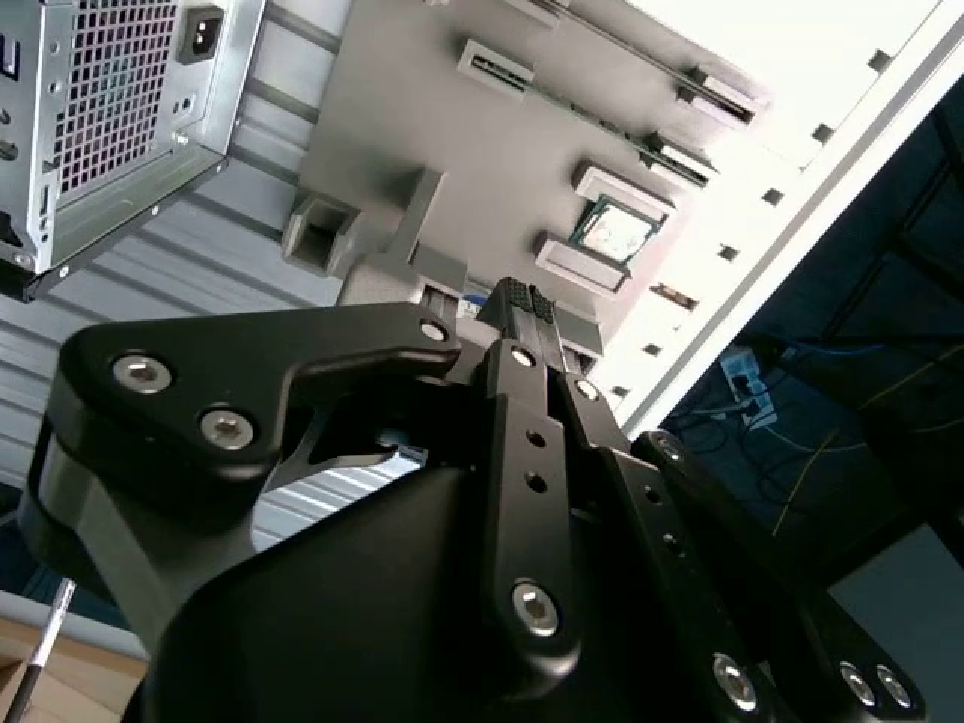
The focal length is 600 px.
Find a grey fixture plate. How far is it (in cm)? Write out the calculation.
Position in the image: (402, 113)
Edges: (329, 78), (686, 216)
Span in pixels = √((686 - 329)² + (216 - 78)²) = 383 px
Real span ≈ 21.4 cm
Depth = focal length · real span / span in pixels = 600 · 21.4 / 383 = 33.5 cm
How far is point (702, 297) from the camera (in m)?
0.381
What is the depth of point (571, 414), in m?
0.119
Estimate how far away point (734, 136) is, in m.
0.322
